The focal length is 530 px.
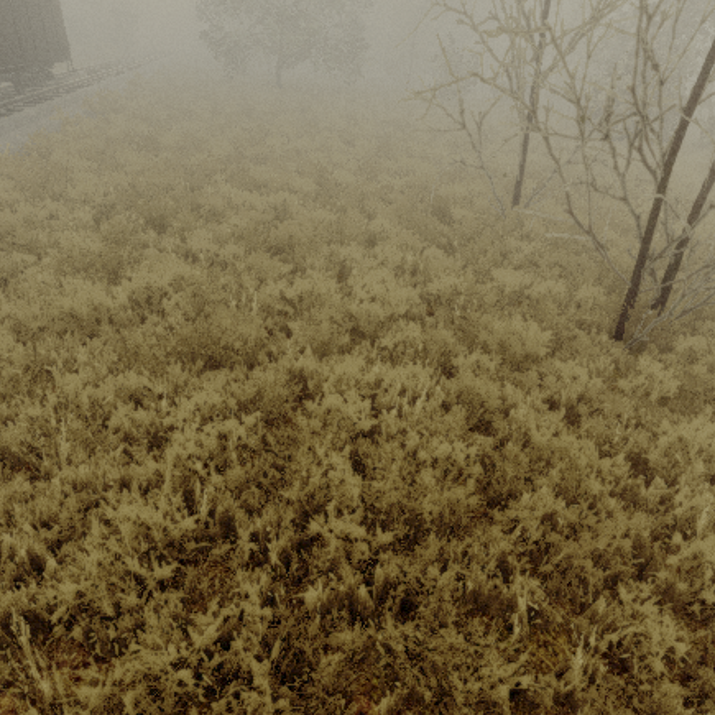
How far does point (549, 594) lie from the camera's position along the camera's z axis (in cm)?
363

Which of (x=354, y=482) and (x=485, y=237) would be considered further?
(x=485, y=237)

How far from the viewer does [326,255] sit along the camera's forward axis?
8436 millimetres

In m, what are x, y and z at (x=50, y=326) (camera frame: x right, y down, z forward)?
(-3.22, -0.33, 5.62)

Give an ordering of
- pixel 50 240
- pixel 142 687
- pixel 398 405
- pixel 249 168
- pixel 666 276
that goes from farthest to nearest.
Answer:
pixel 249 168 → pixel 50 240 → pixel 666 276 → pixel 398 405 → pixel 142 687

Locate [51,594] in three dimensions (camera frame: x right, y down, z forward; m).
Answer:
(-1.75, 1.36, 3.09)

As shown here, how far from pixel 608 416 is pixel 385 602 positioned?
108 inches

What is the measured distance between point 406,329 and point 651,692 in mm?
3841

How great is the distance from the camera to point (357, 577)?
11.1 feet

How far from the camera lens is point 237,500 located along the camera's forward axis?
3846 millimetres

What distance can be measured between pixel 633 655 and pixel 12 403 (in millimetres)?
5050

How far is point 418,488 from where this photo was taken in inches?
150

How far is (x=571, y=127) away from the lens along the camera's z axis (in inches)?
890

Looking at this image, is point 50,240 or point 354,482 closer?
point 354,482

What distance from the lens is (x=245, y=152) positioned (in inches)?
544

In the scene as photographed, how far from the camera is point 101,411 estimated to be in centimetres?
464

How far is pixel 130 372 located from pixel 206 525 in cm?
178

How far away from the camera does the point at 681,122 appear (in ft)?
18.1

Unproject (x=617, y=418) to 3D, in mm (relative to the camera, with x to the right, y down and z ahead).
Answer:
(2450, 572, 4880)

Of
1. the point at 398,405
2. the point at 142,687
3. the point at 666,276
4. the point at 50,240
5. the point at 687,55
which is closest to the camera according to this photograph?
the point at 142,687

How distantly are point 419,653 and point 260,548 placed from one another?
1.39m

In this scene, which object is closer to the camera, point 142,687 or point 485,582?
point 142,687

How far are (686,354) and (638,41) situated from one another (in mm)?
3421
